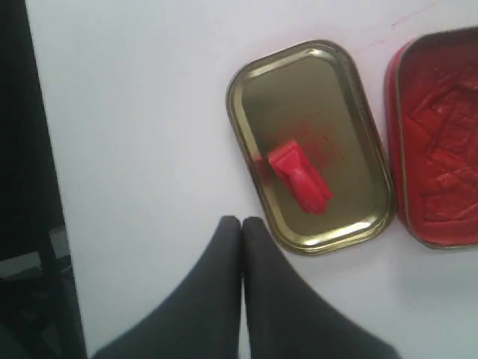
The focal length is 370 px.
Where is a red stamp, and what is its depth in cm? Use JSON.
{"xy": [300, 179], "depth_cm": 24.7}
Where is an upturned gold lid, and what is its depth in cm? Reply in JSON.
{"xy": [321, 90], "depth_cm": 25.2}
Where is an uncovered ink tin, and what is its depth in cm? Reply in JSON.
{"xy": [441, 149], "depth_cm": 24.7}
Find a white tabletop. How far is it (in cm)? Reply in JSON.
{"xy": [143, 120], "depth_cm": 26.3}
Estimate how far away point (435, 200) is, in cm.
24.8
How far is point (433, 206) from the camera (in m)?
0.248
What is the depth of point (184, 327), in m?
0.068
